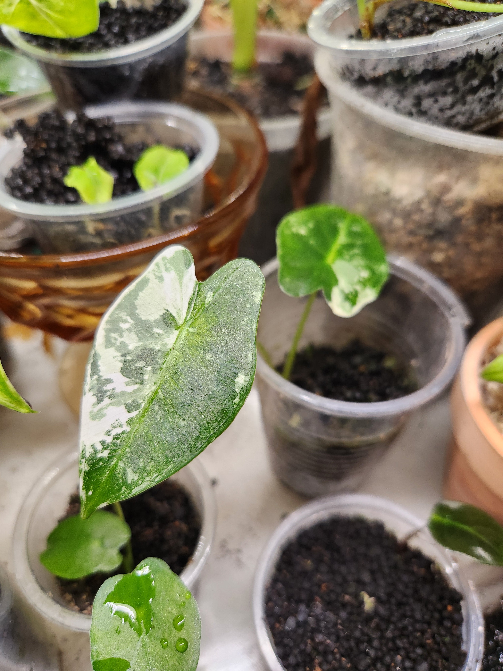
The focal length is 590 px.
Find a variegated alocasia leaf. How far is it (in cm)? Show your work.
Pixel: (166, 374)
Endpoints: (88, 515), (231, 261)
Apparent size = √((231 - 88)² + (515 - 261)²) = 291 px
Physical size ≈ 7.5 cm
Depth = focal length × physical size / apparent size = 590 × 7.5 / 291 = 15.2 cm
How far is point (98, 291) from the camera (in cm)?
22.3
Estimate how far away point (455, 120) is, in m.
0.217
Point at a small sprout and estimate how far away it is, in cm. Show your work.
Pixel: (159, 166)
Endpoints: (135, 176), (186, 154)
Apparent size = √((186 - 135)² + (176 - 154)²) = 56 px
Physical size ≈ 2.1 cm
Depth = focal length × physical size / apparent size = 590 × 2.1 / 56 = 22.1 cm
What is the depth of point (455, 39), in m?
0.190
